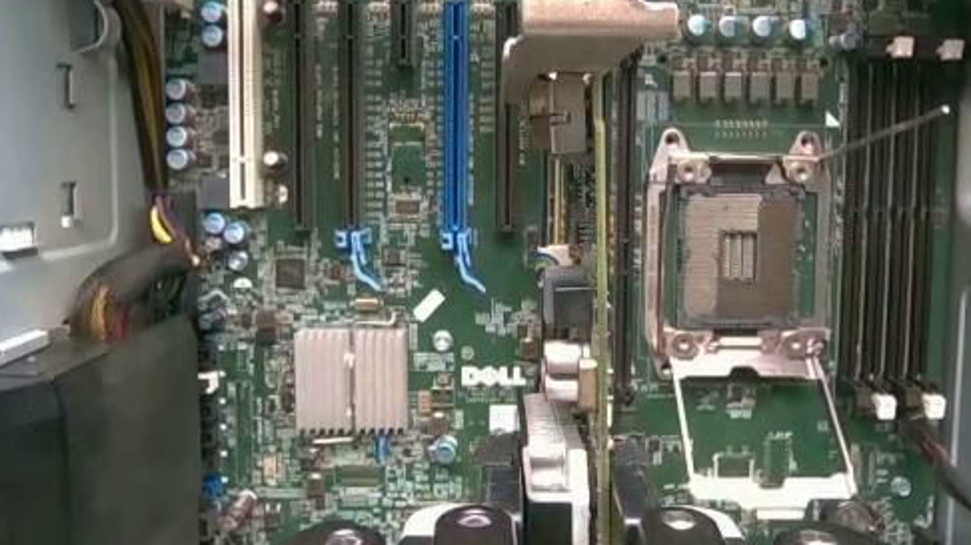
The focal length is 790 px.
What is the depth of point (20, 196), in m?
0.230
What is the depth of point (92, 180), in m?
0.271
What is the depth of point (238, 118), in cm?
30.2
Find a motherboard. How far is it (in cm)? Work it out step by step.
Pixel: (404, 240)
Opposite edges: (201, 212), (950, 194)
Size in the image = √((950 − 201)² + (212 − 194)²) = 749 px
Actual size ≈ 30.7 cm
Distance = focal length × actual size ÷ size in the image = 790 × 30.7 ÷ 749 = 32.4 cm
